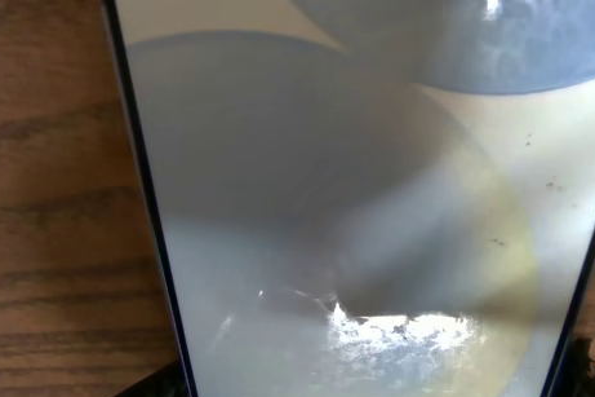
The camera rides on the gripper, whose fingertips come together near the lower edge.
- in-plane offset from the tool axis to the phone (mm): right 5 and up 56
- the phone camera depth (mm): 66
